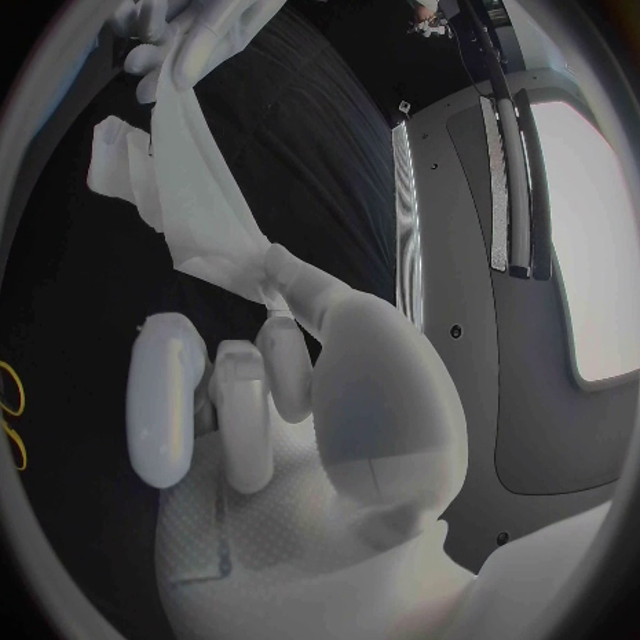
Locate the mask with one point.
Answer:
[198,200]

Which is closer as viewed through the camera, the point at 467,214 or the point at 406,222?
the point at 467,214

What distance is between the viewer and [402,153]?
5.875 feet

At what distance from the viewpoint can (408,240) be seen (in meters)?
1.527

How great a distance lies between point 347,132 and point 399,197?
32.51 inches

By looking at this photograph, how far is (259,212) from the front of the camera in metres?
0.650

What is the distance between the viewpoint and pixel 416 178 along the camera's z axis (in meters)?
1.607

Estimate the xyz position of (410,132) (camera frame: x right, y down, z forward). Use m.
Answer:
(1.185, -1.943, 1.774)

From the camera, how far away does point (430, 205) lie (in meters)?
1.444

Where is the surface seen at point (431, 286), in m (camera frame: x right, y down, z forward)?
(0.891, -0.213, 1.321)

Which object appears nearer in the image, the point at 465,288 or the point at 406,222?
the point at 465,288

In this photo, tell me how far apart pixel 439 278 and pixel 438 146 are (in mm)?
1324

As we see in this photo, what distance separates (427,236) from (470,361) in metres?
0.917

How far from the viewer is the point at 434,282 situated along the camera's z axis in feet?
4.303

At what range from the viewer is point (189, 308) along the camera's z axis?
16.88 inches

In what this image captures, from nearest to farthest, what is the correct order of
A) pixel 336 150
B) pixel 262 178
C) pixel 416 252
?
pixel 262 178 → pixel 336 150 → pixel 416 252

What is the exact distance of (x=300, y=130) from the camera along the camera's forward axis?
81.2 centimetres

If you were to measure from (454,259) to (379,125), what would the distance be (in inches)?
61.86
